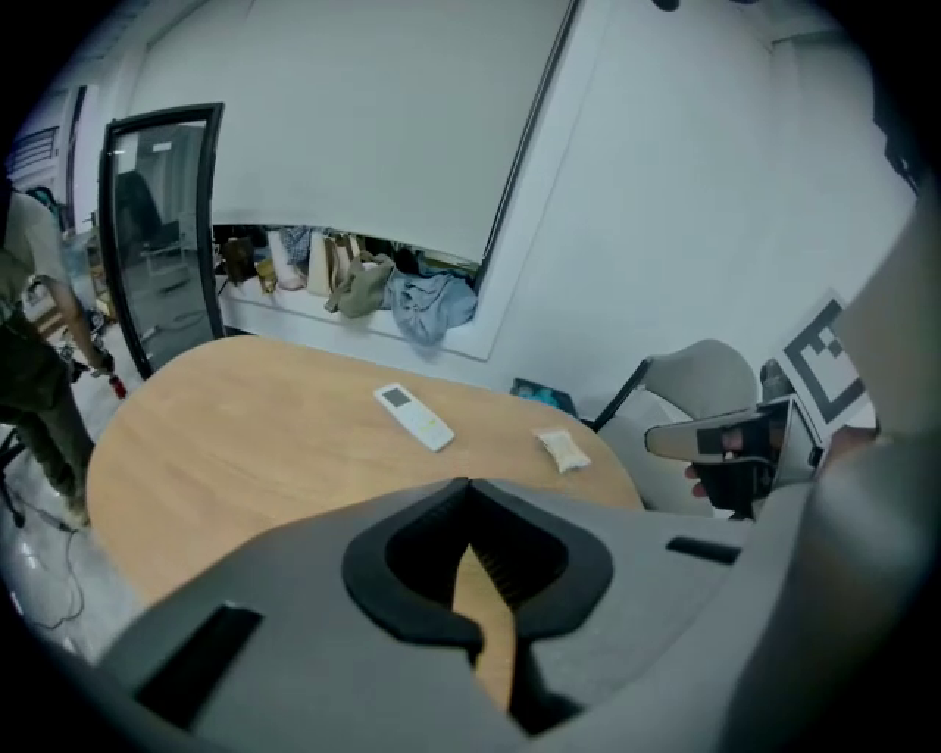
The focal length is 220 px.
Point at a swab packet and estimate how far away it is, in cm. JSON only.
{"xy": [560, 449], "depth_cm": 37.0}
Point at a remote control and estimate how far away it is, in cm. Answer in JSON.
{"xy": [415, 416], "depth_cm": 34.1}
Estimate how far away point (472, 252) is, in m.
0.862
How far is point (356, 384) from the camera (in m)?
0.386
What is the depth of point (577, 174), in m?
0.532
